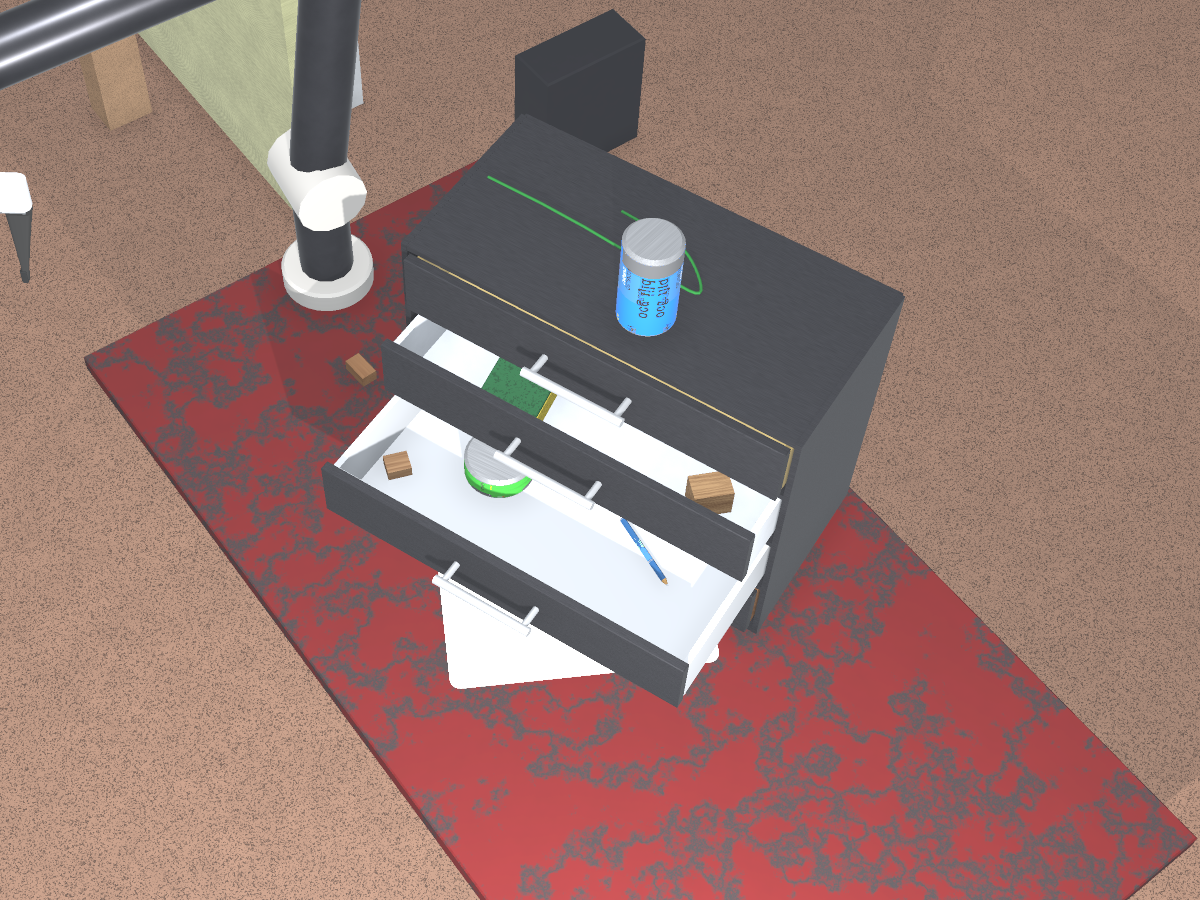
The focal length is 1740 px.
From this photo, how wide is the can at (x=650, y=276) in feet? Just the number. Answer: 0.2
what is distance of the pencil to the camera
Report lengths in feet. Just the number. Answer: 6.7
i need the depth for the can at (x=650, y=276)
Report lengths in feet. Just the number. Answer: 5.9
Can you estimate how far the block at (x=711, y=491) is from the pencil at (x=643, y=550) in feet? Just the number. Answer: 0.5
